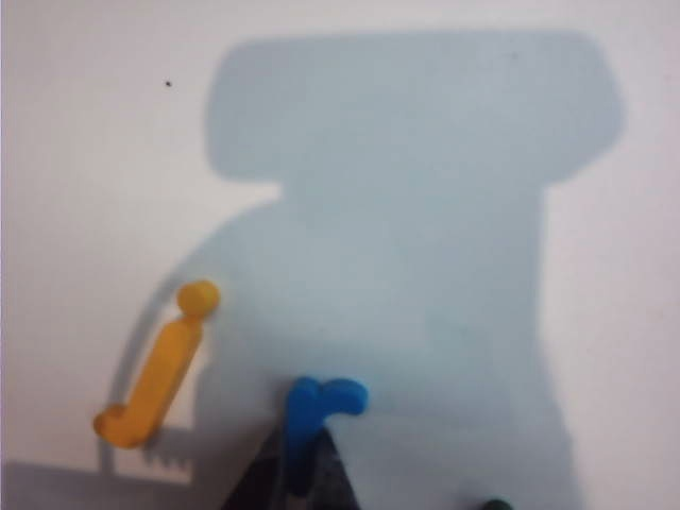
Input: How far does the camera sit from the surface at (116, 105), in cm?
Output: 9.6 centimetres
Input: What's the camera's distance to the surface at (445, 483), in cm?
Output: 9.1 centimetres
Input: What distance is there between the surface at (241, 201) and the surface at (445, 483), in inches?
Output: 2.6 inches
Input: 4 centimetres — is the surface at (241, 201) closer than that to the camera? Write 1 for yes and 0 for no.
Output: 0
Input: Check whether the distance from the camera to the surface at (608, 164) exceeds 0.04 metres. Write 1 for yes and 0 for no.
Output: 1
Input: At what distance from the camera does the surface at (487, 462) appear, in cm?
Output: 9.0 centimetres
